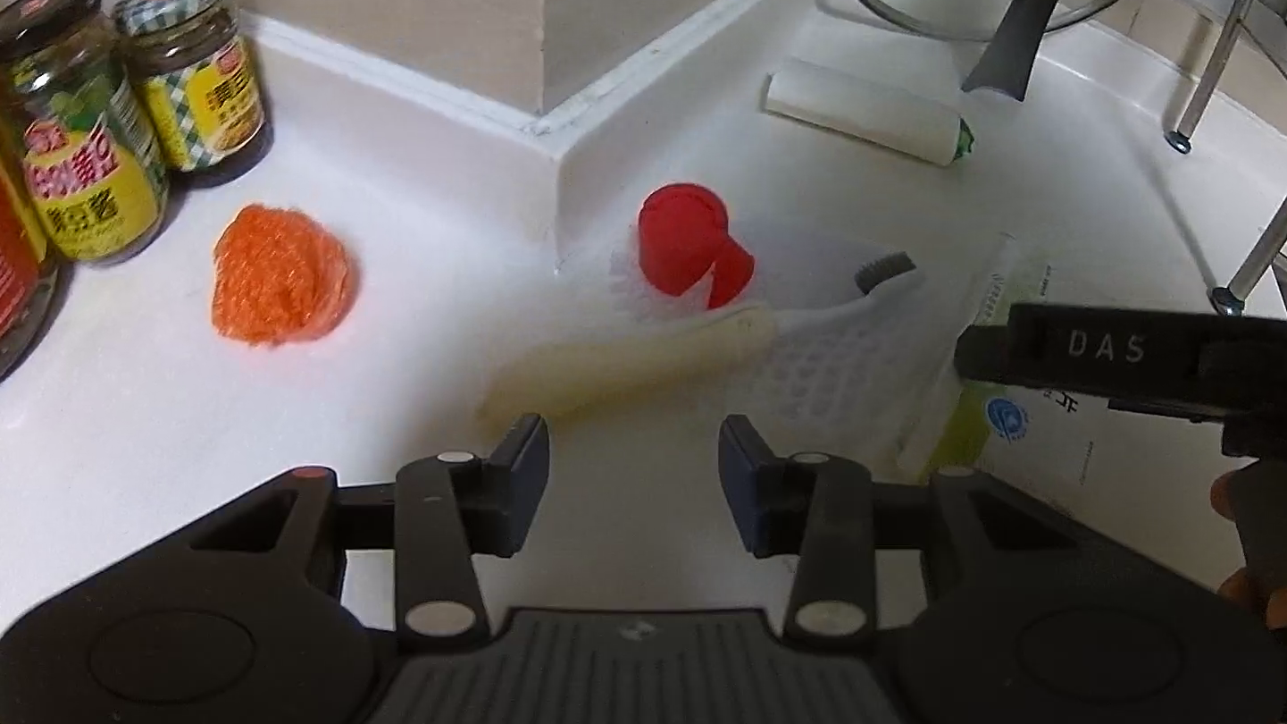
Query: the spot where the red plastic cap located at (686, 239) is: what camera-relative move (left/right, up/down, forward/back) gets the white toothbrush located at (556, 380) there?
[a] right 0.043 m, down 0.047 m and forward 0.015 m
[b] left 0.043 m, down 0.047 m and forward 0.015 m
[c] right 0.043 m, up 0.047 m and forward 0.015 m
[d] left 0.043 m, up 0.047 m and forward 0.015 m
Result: [c] right 0.043 m, up 0.047 m and forward 0.015 m
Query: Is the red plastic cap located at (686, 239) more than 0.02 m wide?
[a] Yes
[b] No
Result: [a] Yes
